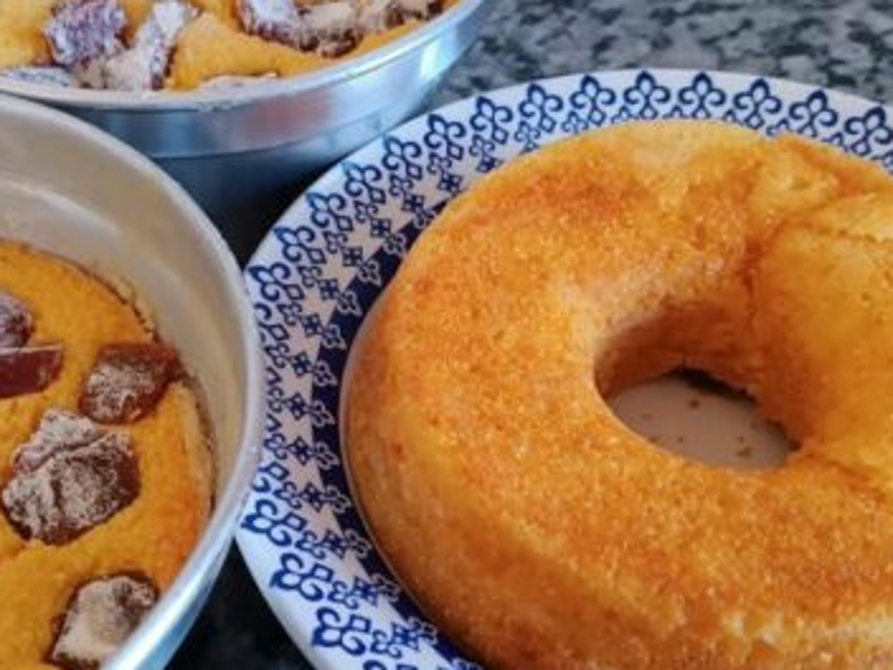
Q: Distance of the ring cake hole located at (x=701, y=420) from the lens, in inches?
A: It's roughly 24.2 in from the lens.
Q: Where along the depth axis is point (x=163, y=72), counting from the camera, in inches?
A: Looks like 26.5 in.
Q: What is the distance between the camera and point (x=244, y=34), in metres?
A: That's 0.678 m.
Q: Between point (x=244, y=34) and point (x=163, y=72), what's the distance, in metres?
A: Approximately 0.027 m.
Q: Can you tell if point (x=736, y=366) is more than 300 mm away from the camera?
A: yes
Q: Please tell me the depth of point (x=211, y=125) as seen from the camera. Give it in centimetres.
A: I'd say 61.9 cm.
